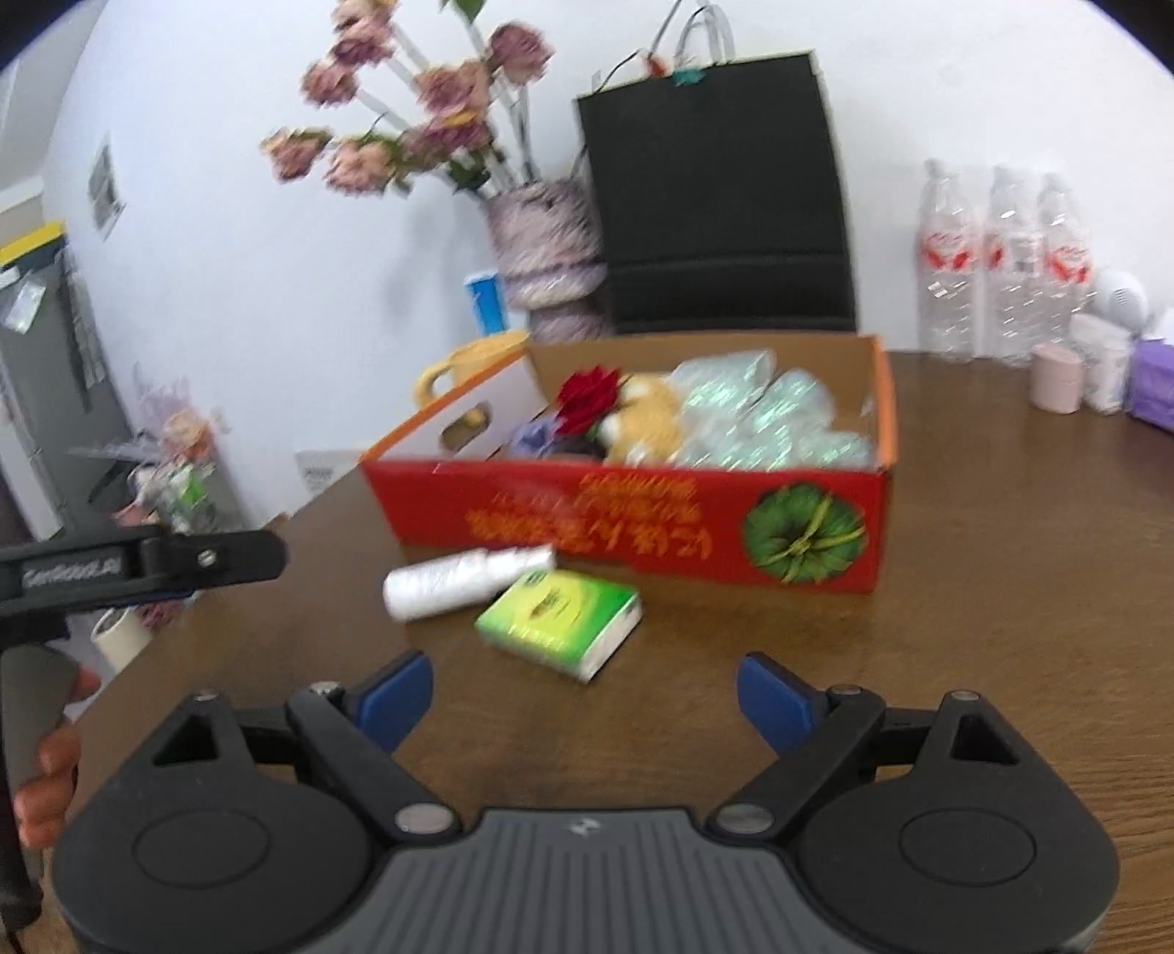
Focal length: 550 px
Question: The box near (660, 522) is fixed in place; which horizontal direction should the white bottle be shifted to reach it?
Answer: right

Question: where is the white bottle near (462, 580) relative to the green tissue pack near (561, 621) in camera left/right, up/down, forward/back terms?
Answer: left 2.2 in, then up 0.6 in, then forward 1.6 in

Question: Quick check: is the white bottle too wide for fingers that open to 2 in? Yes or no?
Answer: no

